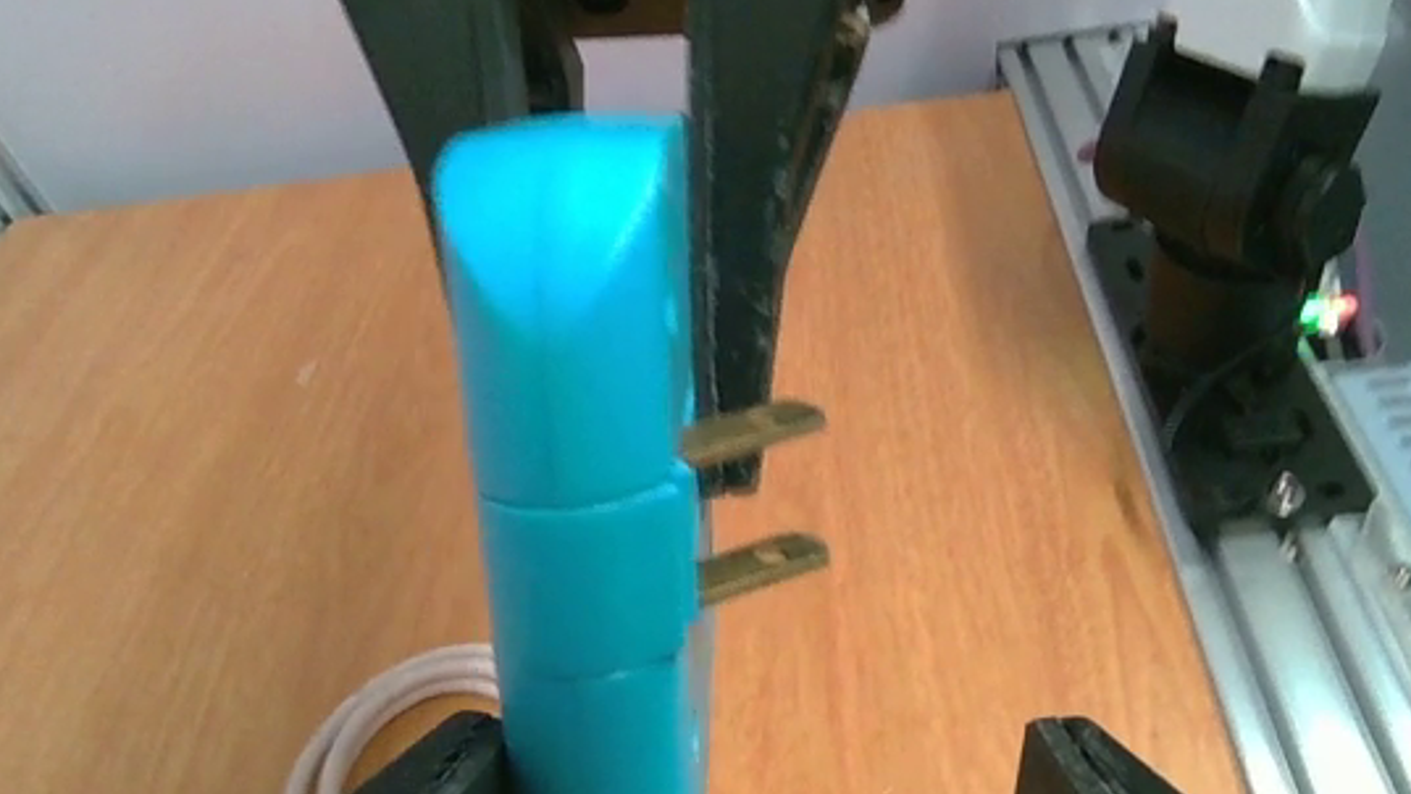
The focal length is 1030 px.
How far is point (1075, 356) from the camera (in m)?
0.483
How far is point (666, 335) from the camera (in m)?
0.076
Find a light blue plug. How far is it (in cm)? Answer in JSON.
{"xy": [566, 219], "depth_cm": 7.0}
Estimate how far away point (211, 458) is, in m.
0.517
